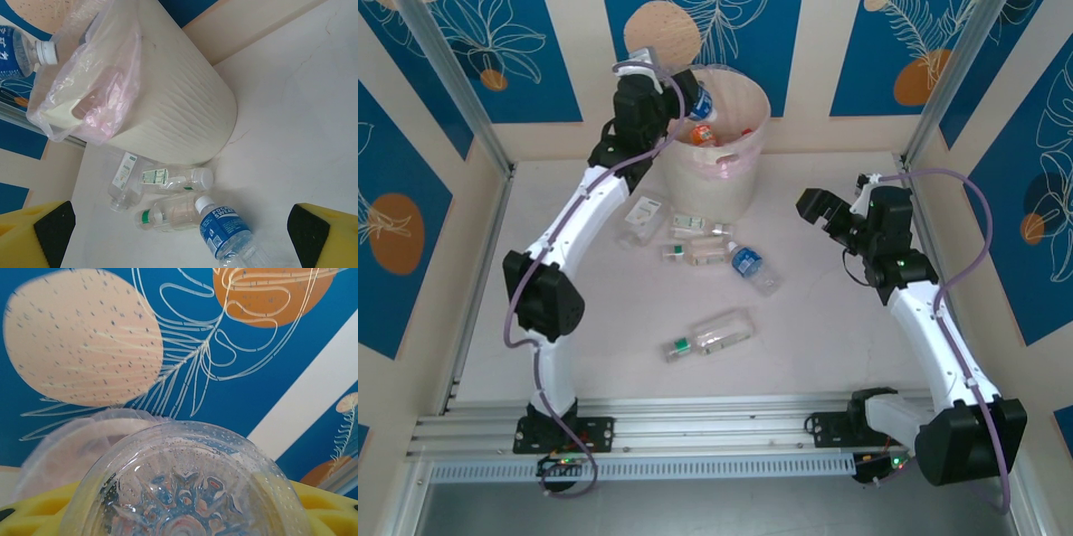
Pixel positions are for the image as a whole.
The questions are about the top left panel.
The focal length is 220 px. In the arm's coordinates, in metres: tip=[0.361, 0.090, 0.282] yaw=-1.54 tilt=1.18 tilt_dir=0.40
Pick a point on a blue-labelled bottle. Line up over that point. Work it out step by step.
Blue-labelled bottle: pixel (14, 53)
Spot straight below the gripper: (326, 254)
Gap right in the image ≈ -0.199 m
Gap up in the image ≈ 0.201 m
Image right, in the arm's axes = (cos(yaw), sin(yaw)) = (cos(-1.54), sin(-1.54)) = (0.031, -1.000)
Image up, in the arm's axes = (-sin(yaw), cos(yaw)) = (1.000, 0.031)
Move = gap right · image right + gap up · image up = -0.199 · (0.031, -1.000) + 0.201 · (1.000, 0.031) = (0.195, 0.205) m
Goal = tip + move = (0.361, 0.090) + (0.195, 0.205) = (0.556, 0.295) m
Distance to move = √(0.195² + 0.205²) = 0.283 m
Lined up before moving (within 0.02 m)? 0.283 ≥ 0.02, so no
